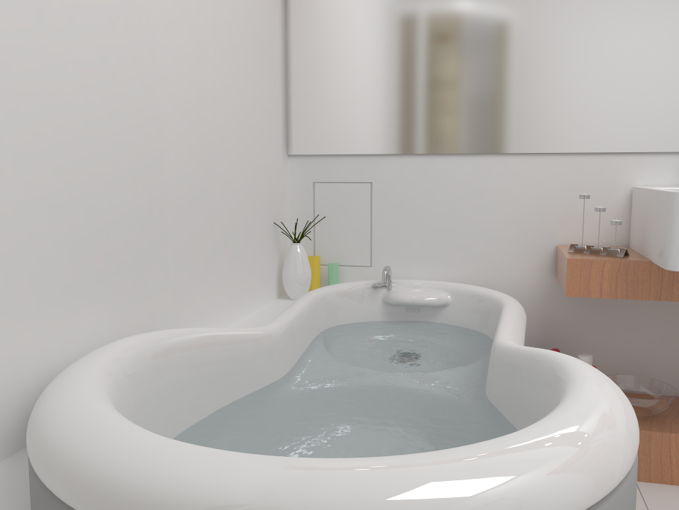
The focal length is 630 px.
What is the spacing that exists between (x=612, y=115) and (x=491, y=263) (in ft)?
2.20

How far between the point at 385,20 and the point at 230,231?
1.02 meters

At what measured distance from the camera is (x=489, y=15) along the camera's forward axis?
2.25 m

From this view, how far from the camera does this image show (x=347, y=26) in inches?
93.5

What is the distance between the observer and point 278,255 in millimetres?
2429

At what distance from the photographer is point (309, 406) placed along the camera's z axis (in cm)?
147

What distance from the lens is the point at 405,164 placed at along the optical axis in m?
2.40

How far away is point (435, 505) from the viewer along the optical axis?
0.67 meters

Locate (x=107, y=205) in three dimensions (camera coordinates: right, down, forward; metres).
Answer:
(-0.50, -0.11, 1.35)

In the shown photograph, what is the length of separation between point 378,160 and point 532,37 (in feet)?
2.30

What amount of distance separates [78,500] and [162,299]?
2.87 feet

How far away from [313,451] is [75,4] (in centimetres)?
99

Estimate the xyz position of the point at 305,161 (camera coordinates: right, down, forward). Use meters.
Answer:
(-0.14, -0.37, 2.49)

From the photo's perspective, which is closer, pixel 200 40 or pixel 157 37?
pixel 157 37

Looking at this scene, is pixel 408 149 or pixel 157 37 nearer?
pixel 157 37

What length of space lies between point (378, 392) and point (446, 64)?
1.31m

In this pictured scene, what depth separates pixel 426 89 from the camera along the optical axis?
2336 mm

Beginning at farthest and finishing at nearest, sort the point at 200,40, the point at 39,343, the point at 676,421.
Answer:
the point at 676,421, the point at 200,40, the point at 39,343

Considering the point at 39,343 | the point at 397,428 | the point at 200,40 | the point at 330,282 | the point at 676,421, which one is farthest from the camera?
the point at 330,282

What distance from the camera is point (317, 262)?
2.50 m

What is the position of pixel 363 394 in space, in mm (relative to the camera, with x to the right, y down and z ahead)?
(59, 344, 1556)

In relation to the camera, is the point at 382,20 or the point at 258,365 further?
the point at 382,20

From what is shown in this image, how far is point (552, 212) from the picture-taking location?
229 cm
